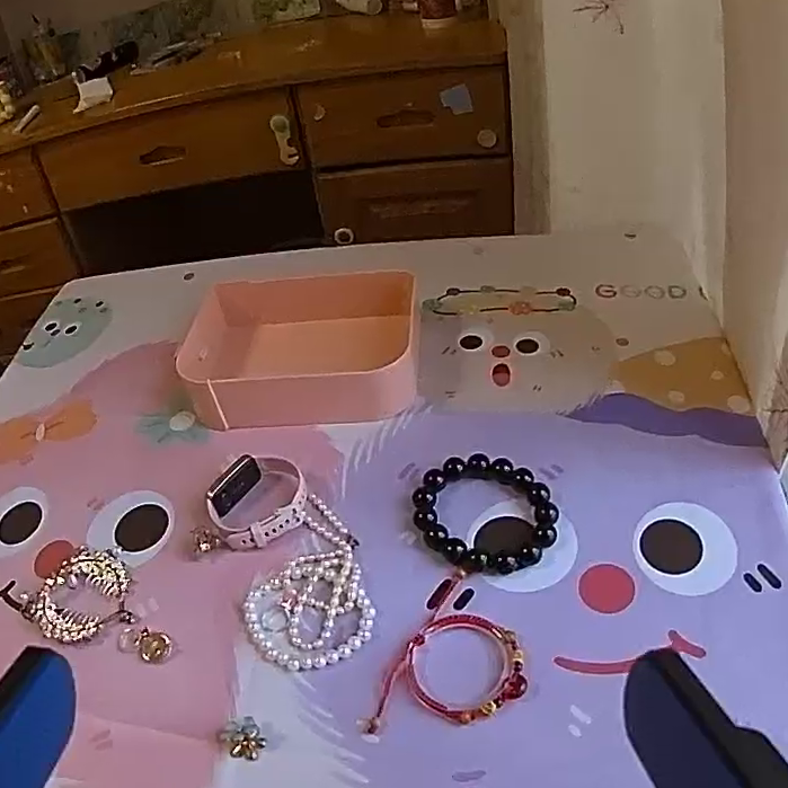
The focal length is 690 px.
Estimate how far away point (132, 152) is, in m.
1.076
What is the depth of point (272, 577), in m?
0.418
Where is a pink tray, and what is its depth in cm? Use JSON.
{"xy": [312, 348], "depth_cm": 56.4}
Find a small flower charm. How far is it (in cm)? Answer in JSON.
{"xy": [244, 741], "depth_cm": 34.6}
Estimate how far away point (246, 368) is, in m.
0.560
